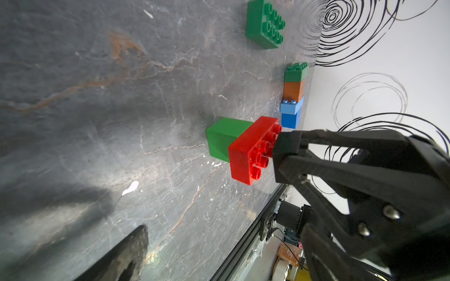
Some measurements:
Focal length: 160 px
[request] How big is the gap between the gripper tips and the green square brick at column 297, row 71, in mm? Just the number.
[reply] 308
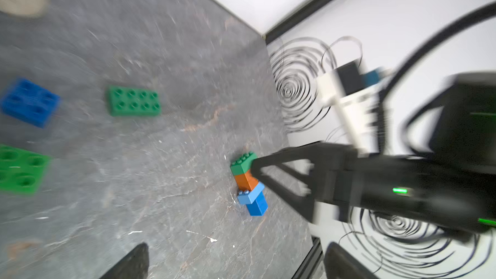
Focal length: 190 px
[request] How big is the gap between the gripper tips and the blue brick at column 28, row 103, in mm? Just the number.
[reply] 233
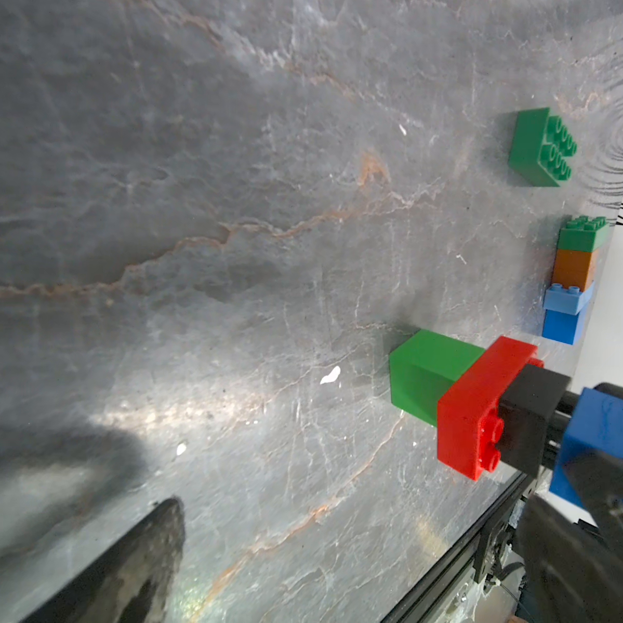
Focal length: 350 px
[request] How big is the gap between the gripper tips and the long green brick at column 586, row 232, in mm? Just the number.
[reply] 364
